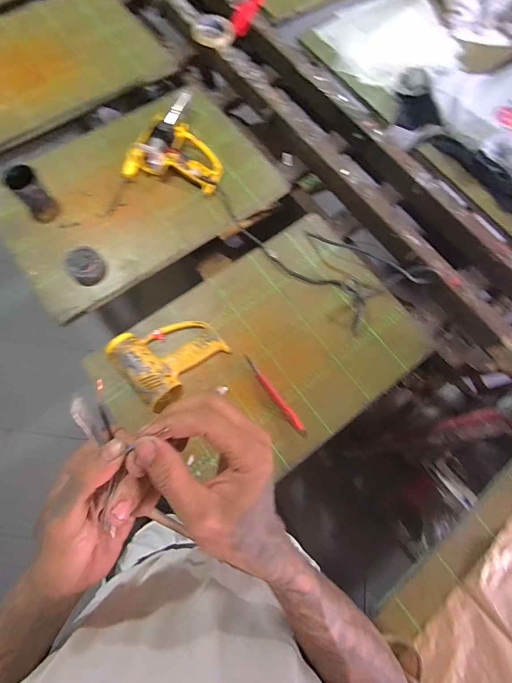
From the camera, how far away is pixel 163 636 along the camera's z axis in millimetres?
256

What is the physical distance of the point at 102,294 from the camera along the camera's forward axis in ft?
2.213

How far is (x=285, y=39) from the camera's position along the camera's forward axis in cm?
94.4

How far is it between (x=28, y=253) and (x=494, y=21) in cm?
142.3

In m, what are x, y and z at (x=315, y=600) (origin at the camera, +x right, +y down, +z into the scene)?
(0.048, 0.209, 0.262)

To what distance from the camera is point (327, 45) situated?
931 millimetres

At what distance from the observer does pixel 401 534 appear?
3.883ft

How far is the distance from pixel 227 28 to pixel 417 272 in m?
0.838

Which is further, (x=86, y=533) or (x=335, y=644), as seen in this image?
(x=335, y=644)

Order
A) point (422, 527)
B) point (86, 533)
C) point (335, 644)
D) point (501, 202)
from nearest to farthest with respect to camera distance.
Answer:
point (86, 533), point (335, 644), point (501, 202), point (422, 527)

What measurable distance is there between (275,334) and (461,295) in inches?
15.51

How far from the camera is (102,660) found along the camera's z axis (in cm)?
23.5

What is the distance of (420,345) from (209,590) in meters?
0.566

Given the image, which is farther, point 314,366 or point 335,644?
point 314,366

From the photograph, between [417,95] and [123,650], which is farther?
[417,95]

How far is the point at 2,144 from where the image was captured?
78.3 cm

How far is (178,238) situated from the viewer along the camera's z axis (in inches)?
28.42

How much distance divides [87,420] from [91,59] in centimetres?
106.6

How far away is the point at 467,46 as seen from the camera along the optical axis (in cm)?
99.7

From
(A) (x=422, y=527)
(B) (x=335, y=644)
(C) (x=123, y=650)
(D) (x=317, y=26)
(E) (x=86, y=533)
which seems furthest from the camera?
(A) (x=422, y=527)

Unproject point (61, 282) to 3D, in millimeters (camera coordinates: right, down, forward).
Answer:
(-398, -121, 665)

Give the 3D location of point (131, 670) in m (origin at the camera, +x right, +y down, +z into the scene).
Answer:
(-0.086, 0.226, 0.223)

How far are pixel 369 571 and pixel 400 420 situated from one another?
0.574 metres
